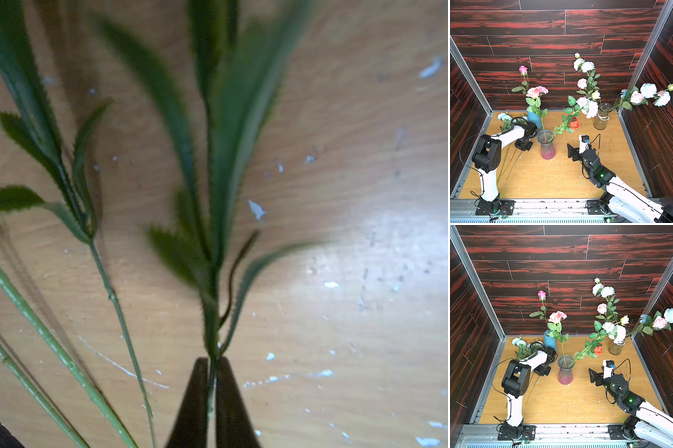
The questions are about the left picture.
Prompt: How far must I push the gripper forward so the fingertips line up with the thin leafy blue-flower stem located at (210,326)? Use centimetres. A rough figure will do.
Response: 2 centimeters.

